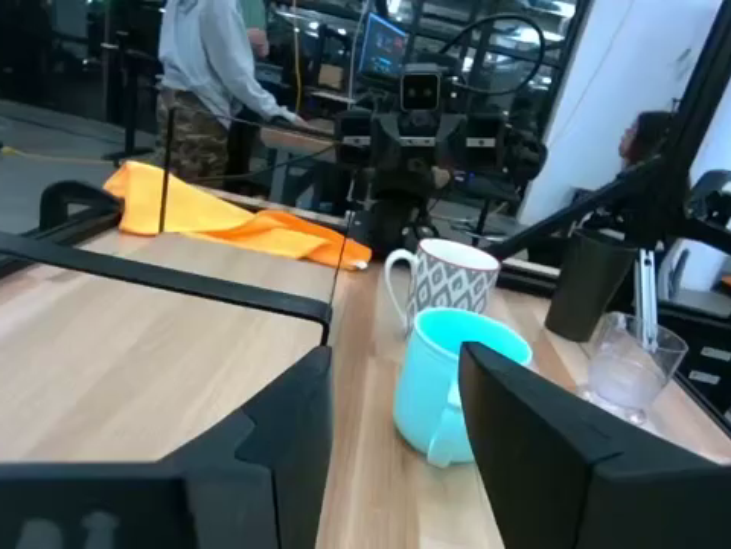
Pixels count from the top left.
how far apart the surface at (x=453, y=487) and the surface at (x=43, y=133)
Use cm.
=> 447.7 cm
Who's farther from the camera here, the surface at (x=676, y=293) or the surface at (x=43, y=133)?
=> the surface at (x=43, y=133)
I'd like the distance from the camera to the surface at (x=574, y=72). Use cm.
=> 281.9 cm
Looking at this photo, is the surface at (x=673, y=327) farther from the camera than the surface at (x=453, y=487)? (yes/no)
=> yes
